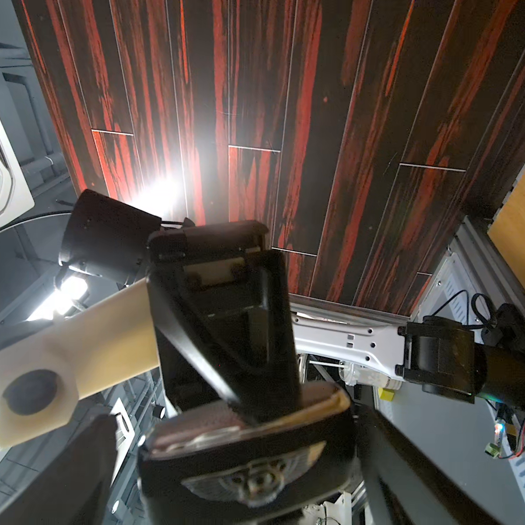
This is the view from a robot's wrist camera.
Q: Guess how far the winged badge seen at column 252, row 485 is from the lens. No need to be exact. Use a full sentence.
A: The distance from the camera to the winged badge seen at column 252, row 485 is 78mm.
Q: Where is the winged badge seen at column 252, row 485 left-right relative to the gripper fingers, and how far? No need to be exact. Use a full sentence.
A: The sideways correction needed to align the end effector with the winged badge seen at column 252, row 485 is 5mm to the right.
